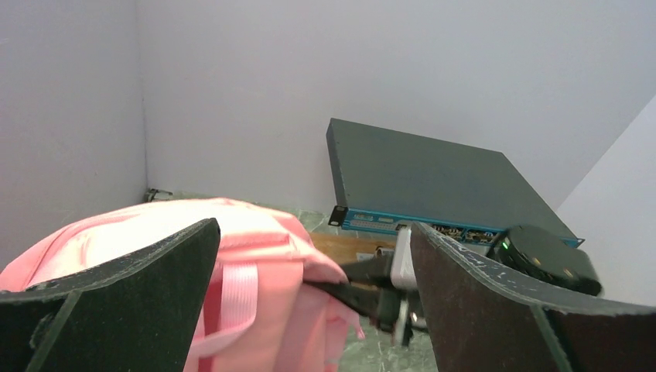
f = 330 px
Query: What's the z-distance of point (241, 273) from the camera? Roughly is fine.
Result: I'd estimate 24 cm.
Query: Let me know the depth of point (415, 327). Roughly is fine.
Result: Estimated at 27 cm.
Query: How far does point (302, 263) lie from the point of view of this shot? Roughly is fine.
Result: 28 cm or so.
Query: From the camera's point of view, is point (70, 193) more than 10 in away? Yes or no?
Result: Yes
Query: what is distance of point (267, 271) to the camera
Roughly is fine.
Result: Roughly 26 cm.
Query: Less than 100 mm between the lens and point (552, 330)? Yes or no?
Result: Yes
